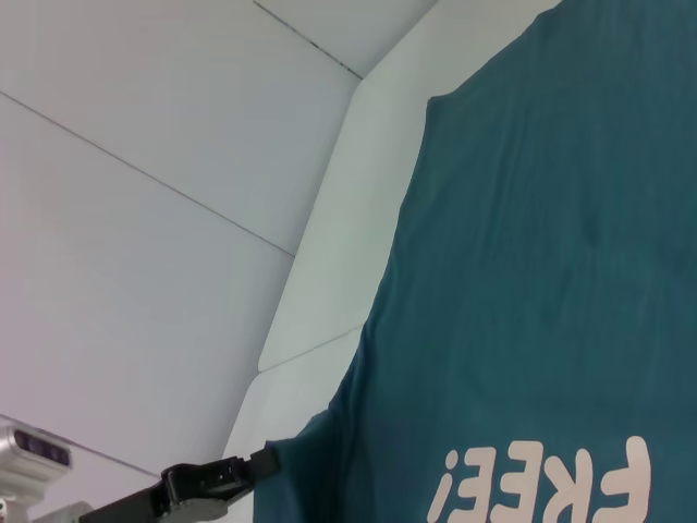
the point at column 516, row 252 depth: 51.6 cm
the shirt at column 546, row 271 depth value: 47.3 cm
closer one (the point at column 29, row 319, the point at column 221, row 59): the point at column 29, row 319
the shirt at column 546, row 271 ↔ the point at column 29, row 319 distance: 66.5 cm
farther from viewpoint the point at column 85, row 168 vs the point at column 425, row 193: the point at column 85, row 168
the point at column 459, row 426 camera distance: 47.2 cm
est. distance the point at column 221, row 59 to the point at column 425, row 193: 53.2 cm
